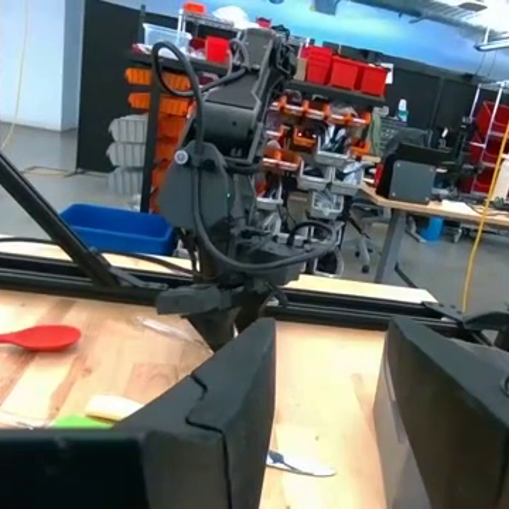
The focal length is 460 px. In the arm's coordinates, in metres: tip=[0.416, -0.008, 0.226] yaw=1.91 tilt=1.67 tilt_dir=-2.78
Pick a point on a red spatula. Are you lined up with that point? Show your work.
Red spatula: pixel (44, 338)
Spot straight below the gripper: below the image
Gap right in the image ~ -0.229 m
Gap up in the image ~ 0.322 m
Image right, in the arm's axes = (cos(yaw), sin(yaw)) = (cos(1.91), sin(1.91)) = (-0.333, 0.943)
Image up, in the arm's axes = (-sin(yaw), cos(yaw)) = (-0.943, -0.333)
Move = gap right * image right + gap up * image up = -0.229 * (-0.333, 0.943) + 0.322 * (-0.943, -0.333) = (-0.227, -0.323) m
New position = tip + move = (0.416, -0.008) + (-0.227, -0.323) = (0.189, -0.331) m
Distance to move = sqrt((-0.227)**2 + (-0.323)**2) = 0.395 m
Lined up (within 0.02 m)? 0.395 >= 0.02, so no
